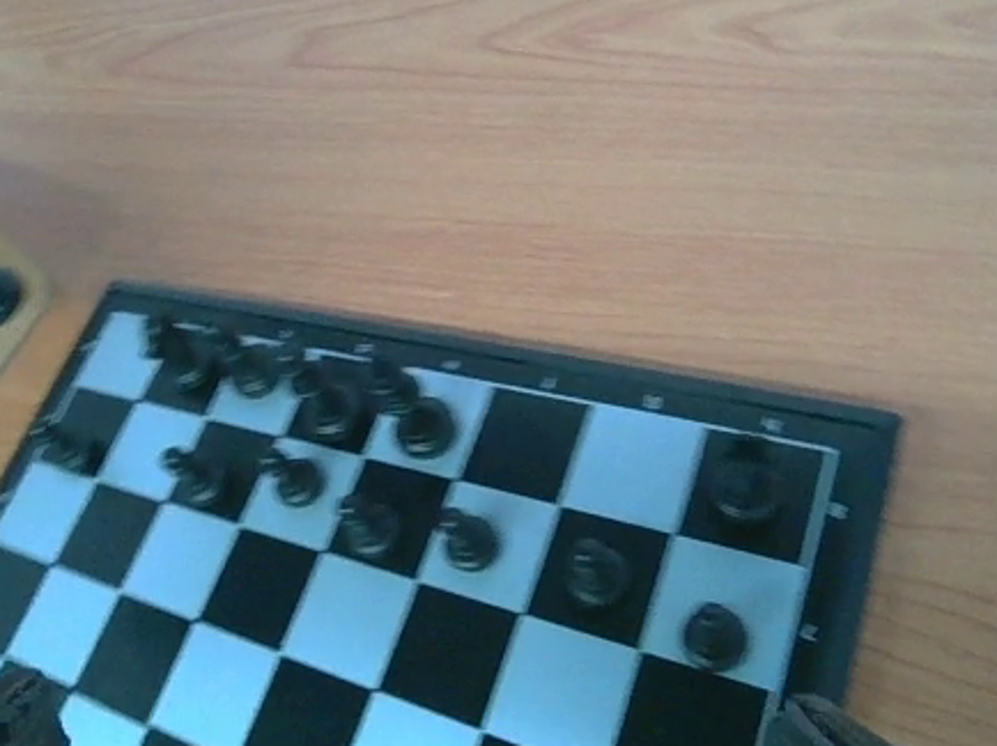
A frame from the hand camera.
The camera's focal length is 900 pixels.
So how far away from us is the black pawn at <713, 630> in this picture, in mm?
214mm

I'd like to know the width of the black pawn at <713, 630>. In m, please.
0.014m

